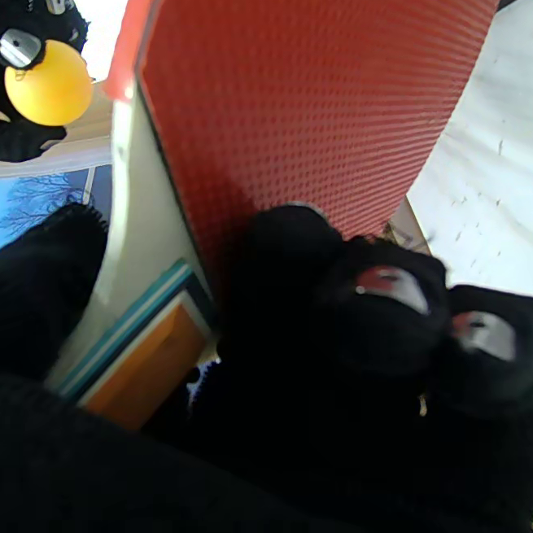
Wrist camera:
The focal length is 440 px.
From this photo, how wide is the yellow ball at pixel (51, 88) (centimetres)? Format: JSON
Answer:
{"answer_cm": 4.1}
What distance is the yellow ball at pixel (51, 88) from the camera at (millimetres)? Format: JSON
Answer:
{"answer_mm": 215}
